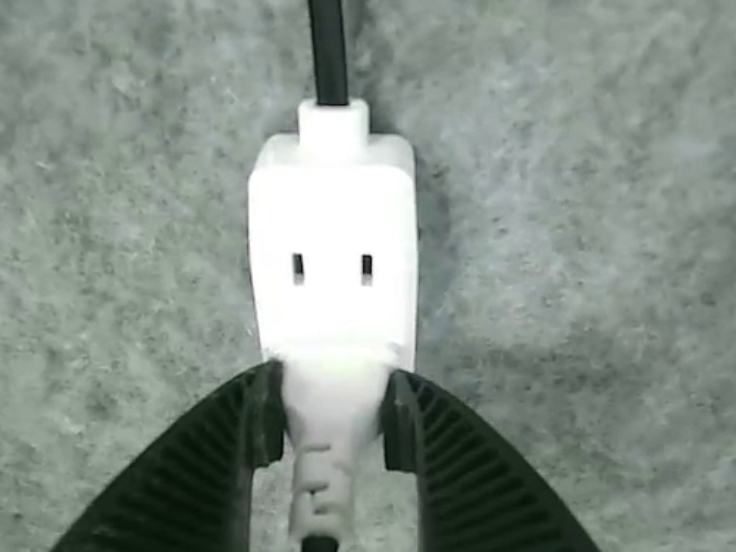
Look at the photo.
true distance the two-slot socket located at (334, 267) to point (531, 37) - 5 centimetres.
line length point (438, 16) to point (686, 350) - 9 centimetres.
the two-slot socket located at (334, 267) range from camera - 12 centimetres.
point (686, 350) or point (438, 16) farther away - Point (686, 350).
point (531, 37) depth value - 11 centimetres.
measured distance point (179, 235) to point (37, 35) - 4 centimetres.
